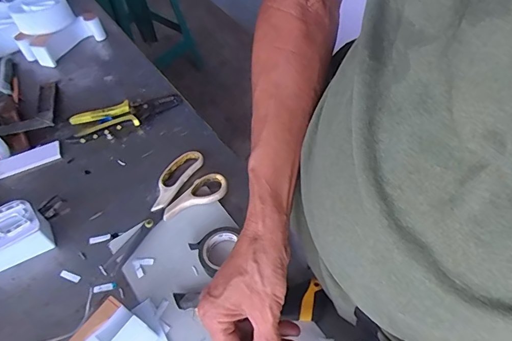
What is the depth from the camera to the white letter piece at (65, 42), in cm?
70.4
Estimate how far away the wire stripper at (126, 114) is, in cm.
60.7
